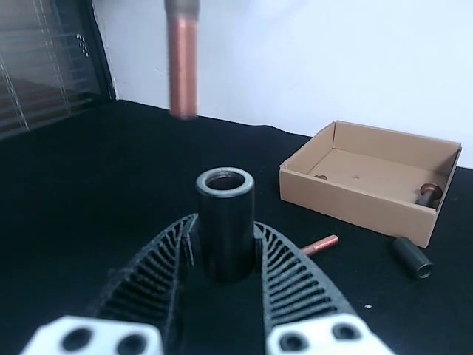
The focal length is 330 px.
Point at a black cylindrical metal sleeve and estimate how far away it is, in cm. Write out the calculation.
Location: (225, 257)
Edges: (224, 168), (226, 282)
Size in pixels = √((226 − 224)² + (282 − 168)²) = 114 px
True size ≈ 4.1 cm
Distance = focal length × true size / size in pixels = 330 × 4.1 / 114 = 11.9 cm
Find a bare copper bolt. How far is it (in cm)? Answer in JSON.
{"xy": [330, 240], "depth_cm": 31.3}
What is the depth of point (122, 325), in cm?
7.3
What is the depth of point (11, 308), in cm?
27.7
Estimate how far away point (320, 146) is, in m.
0.424
